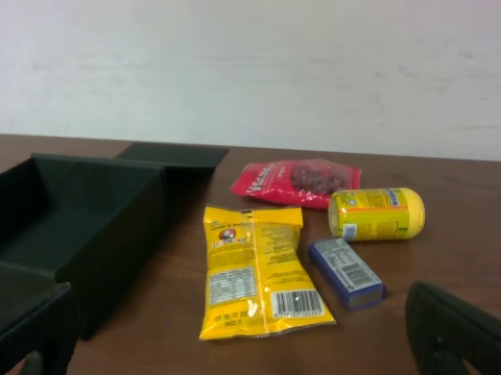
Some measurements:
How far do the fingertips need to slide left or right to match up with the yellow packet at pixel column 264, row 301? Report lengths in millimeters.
Right by 22 mm

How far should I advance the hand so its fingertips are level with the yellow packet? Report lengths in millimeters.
146 mm

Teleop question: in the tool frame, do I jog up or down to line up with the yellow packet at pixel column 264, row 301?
Down

